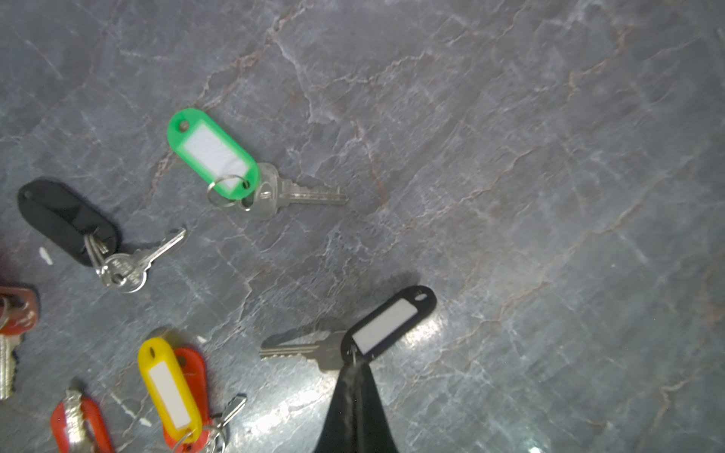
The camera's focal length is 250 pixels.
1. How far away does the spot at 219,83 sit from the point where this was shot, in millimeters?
About 122 mm
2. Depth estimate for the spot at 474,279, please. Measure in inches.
About 5.1 in
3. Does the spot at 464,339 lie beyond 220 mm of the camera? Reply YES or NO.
NO
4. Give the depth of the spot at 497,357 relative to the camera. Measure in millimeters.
About 133 mm
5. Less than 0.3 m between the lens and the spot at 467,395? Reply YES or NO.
YES
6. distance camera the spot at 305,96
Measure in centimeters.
About 12.4 cm
